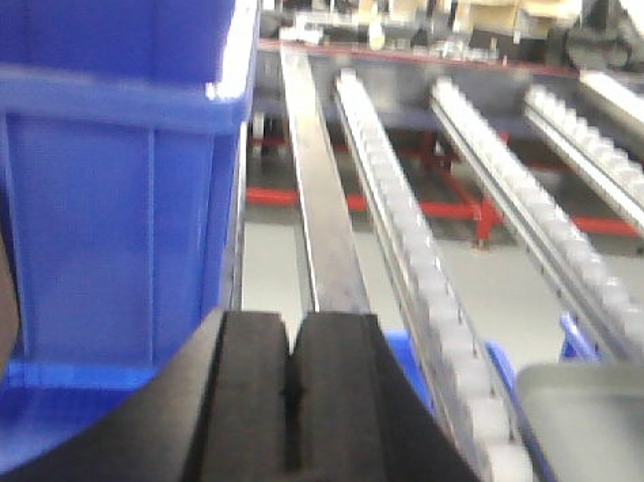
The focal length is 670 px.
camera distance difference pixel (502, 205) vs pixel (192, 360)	63.5cm
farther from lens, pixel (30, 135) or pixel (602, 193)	Pixel (602, 193)
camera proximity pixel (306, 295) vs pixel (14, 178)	Pixel (14, 178)
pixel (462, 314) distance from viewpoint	49.5cm
